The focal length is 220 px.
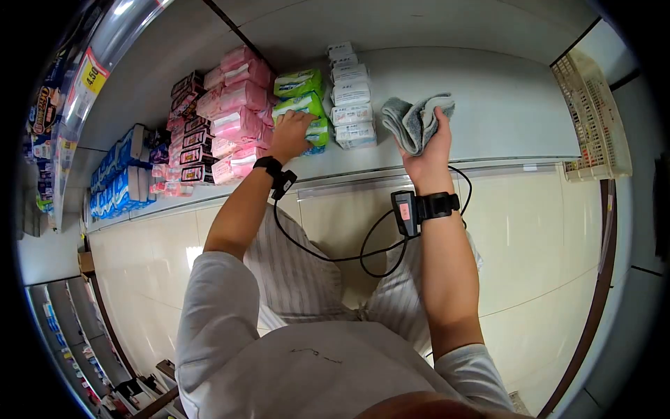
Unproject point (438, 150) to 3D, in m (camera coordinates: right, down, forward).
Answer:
(0.144, -0.088, 0.295)

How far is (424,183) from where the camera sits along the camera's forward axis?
0.310m

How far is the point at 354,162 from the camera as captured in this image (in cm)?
59.1

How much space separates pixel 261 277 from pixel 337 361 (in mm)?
251

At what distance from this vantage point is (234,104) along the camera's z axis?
0.434 metres

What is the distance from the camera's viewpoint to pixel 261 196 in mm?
396

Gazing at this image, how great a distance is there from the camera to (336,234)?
0.766 metres

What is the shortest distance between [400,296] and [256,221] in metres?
0.314

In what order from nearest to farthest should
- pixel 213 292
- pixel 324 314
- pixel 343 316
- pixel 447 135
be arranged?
pixel 213 292
pixel 447 135
pixel 324 314
pixel 343 316

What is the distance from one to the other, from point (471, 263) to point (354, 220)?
50.7cm

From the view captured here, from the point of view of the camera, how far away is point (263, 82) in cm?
50.4

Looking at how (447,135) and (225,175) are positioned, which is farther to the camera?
(225,175)

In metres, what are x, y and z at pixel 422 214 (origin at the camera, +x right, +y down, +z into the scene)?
(0.118, 0.008, 0.308)

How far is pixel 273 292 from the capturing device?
16.03 inches

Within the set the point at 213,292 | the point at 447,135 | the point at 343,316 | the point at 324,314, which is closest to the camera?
the point at 213,292

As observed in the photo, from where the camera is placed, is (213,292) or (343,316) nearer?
(213,292)

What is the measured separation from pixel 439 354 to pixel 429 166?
294 millimetres

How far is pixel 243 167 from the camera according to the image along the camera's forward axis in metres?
0.543

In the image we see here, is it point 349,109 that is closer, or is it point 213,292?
point 213,292

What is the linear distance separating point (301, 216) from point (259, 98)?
0.458 meters

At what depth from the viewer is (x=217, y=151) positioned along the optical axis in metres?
0.596

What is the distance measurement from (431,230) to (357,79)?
0.440 meters

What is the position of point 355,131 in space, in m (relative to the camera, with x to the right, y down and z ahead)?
(0.029, -0.191, 0.504)
